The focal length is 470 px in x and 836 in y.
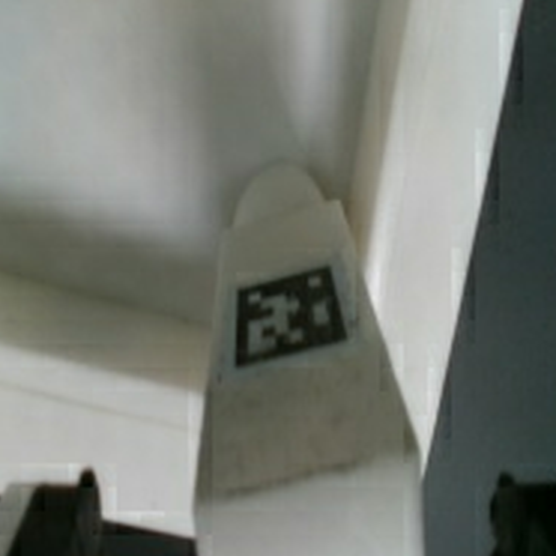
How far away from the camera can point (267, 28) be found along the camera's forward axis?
5.55 inches

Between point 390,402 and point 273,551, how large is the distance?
2.2 cm

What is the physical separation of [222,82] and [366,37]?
0.044m

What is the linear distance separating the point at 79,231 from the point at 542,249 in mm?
154

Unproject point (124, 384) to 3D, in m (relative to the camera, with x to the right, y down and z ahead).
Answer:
(-0.044, 0.017, 0.133)

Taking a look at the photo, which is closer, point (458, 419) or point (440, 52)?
point (440, 52)

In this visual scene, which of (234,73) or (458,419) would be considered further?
(458,419)

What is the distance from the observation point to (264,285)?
106 mm

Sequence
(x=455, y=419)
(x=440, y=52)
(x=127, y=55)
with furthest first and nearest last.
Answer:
(x=455, y=419) > (x=127, y=55) > (x=440, y=52)

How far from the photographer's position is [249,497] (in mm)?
68

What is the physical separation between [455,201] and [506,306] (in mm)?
55

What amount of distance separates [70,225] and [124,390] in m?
0.039

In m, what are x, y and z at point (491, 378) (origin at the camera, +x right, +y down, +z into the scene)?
(0.077, 0.020, 0.172)

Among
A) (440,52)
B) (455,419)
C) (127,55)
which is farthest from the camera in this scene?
(455,419)

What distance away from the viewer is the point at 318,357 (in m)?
0.086

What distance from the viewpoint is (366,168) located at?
14.1cm

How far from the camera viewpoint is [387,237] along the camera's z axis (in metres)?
0.128

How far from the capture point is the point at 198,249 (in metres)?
0.154

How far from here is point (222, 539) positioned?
0.069m

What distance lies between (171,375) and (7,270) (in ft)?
0.199

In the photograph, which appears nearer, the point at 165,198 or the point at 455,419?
the point at 165,198

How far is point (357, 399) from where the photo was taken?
77 millimetres

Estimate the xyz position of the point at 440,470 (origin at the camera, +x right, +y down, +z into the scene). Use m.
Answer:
(0.061, 0.040, 0.179)
